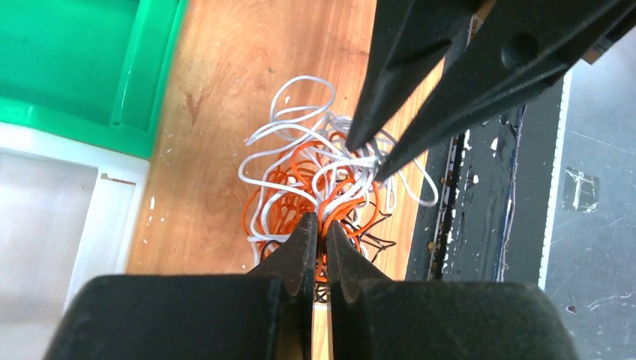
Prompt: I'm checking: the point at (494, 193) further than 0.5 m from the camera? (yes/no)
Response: No.

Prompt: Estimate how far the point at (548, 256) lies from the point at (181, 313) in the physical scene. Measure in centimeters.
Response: 40.0

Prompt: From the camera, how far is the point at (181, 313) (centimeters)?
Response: 3.2

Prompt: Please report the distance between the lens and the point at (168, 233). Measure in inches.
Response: 8.9

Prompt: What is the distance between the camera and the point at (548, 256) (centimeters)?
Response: 33.7

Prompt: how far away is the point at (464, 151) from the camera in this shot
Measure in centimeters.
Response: 31.4

